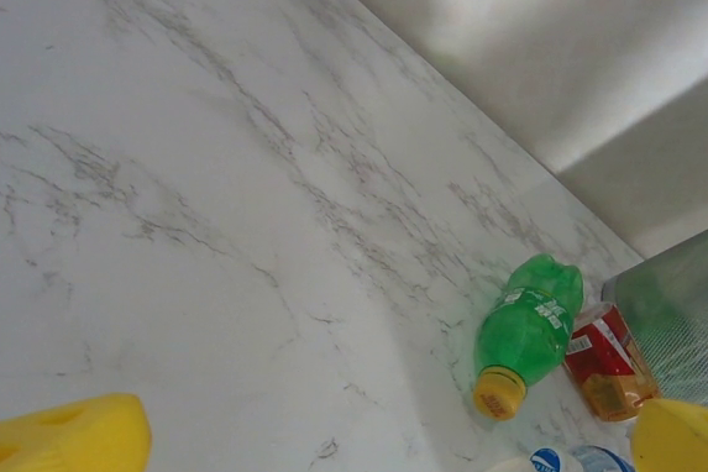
> Estimate the bottle located at (523, 340)'s real width, not how big it looks in the image.
a: 6 centimetres
b: 3 centimetres
a
